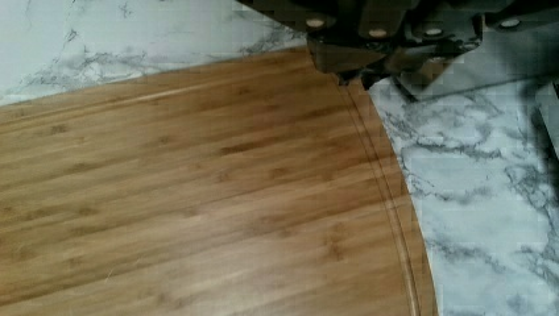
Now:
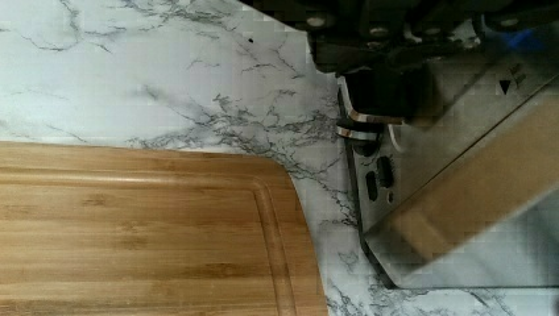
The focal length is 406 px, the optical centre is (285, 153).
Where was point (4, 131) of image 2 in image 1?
[169, 63]
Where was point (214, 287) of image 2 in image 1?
[319, 122]
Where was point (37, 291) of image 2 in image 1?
[236, 141]
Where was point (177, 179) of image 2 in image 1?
[280, 69]
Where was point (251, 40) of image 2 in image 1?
out of view
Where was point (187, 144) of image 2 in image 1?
[274, 45]
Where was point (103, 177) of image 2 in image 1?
[241, 77]
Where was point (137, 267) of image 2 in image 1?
[278, 120]
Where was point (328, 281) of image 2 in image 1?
[378, 107]
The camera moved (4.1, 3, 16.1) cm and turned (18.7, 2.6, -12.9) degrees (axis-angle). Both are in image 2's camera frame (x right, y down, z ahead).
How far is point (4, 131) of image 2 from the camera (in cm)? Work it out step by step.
Match in image 1: (169, 63)
Lens distortion: small
Corrected for the turn = (169, 63) rotated by (-18.7, -2.6, 12.9) degrees = (160, 170)
Parallax in x = 160 - 4 = 156 px
Pixels from centre = 160 - 285 = -125 px
Depth = (focal length * move right - pixels from centre * move ahead) / parallax = (406 * 4.1 - (-125) * 16.1) / 156 = (1664.6 - (-2012.5)) / 156 = 3677.1 / 156 = 23.6 cm
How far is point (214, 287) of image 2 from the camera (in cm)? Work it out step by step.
Match in image 1: (319, 122)
Lens distortion: small
Corrected for the turn = (319, 122) rotated by (-18.7, -2.6, 12.9) degrees = (292, 262)
Parallax in x = 292 - 214 = 78 px
Pixels from centre = 292 - 285 = 7 px
Depth = (focal length * move right - pixels from centre * move ahead) / parallax = (406 * 4.1 - 7 * 16.1) / 78 = (1664.6 - 112.7) / 78 = 1551.9 / 78 = 19.9 cm
